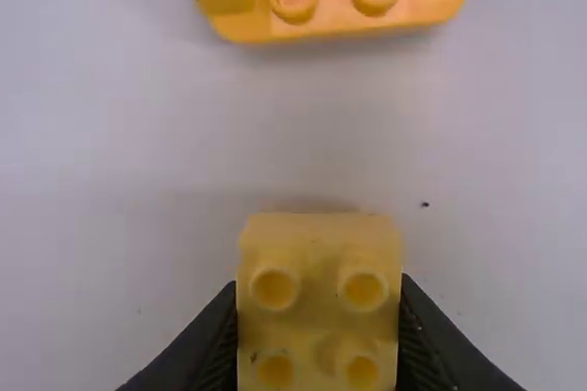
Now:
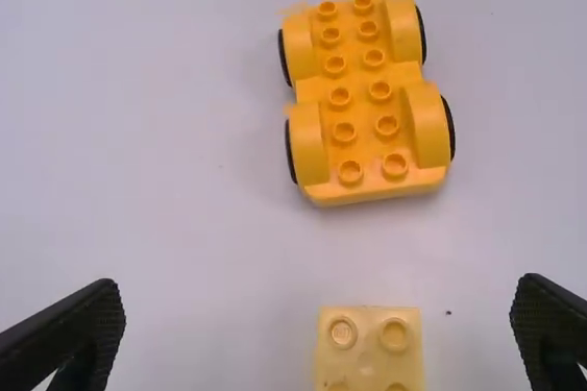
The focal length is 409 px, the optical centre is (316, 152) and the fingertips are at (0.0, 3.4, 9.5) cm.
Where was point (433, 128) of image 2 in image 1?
out of view
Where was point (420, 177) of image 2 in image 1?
[421, 9]
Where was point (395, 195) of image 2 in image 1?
[373, 36]
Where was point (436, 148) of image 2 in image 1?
out of view
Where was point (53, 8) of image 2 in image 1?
out of view
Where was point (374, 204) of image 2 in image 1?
[336, 46]
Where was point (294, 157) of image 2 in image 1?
out of view
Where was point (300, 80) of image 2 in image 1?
out of view
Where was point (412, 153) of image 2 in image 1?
out of view
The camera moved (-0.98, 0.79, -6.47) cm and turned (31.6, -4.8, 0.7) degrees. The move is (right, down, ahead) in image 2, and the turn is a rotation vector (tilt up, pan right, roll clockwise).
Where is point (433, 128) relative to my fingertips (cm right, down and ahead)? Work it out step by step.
Match in image 1: out of view, so can't triangulate
Depth by eye ≈ 14.1 cm
Right of the camera = (x − centre x) × depth / focal length = (433 − 316) × 14.1 / 409 = 4.0 cm
Down from the camera = (y − centre y) × depth / focal length = (128 − 152) × 14.1 / 409 = -0.8 cm
From the fingertips = (right, down, depth) − fingertips = (4.0, -0.8, 14.1) − (0.0, 3.4, 9.5) = (4.0, -4.2, 4.6) cm
Between the fingers? no
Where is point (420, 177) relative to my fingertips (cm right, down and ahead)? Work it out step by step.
Match in image 1: (421, 9)
Lens distortion: small
Corrected for the turn = (421, 9) rotated by (-31.6, 4.8, -0.7) degrees = (454, 239)
Parallax in y = 239 − 177 = 62 px
Pixels from centre = 239 − 152 = 87 px
Depth = (focal length × move down − pixels from centre × move ahead) / parallax = (409 × 0.79 − 87 × (-6.47)) / 62 = (323.11 − (-562.89)) / 62 = 886 / 62 = 14.3 cm
Right of the camera = (x − centre x) × depth / focal length = (420 − 316) × 14.3 / 409 = 3.6 cm
Down from the camera = (y − centre y) × depth / focal length = (177 − 152) × 14.3 / 409 = 0.9 cm
From the fingertips = (right, down, depth) − fingertips = (3.6, 0.9, 14.3) − (0.0, 3.4, 9.5) = (3.6, -2.5, 4.8) cm
Between the fingers? no
